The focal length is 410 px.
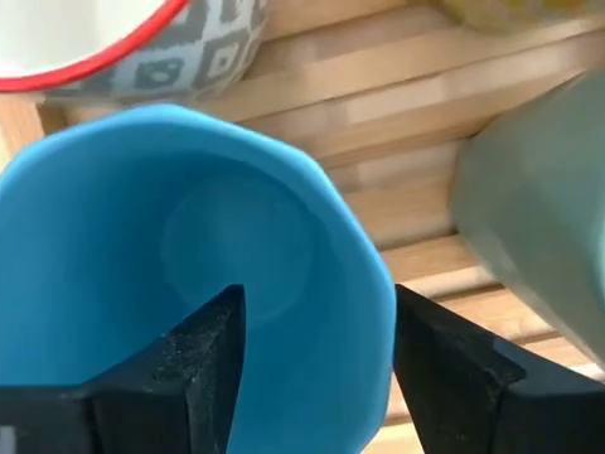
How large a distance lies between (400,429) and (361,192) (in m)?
0.111

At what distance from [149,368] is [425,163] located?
13.8 centimetres

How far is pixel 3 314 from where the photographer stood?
8.2 centimetres

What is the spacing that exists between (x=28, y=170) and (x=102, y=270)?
53 mm

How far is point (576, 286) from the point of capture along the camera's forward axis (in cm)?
8.2

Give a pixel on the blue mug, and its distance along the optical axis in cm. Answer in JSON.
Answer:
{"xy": [164, 252], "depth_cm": 15.8}

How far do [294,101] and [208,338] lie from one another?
115 millimetres

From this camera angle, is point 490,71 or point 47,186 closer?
point 47,186

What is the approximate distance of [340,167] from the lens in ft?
0.553

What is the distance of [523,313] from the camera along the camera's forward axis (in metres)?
0.180

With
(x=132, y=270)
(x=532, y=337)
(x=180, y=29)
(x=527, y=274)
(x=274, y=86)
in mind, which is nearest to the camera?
(x=180, y=29)

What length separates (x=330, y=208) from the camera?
0.237 feet

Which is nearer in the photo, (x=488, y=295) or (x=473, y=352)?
(x=473, y=352)

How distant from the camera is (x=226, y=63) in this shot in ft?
0.331

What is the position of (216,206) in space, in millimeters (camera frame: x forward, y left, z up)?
(158, 34, 8)

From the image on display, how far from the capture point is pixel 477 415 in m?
0.067

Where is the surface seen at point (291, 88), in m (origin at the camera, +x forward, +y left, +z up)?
(0.162, 0.004, 0.054)

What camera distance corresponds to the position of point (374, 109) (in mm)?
164
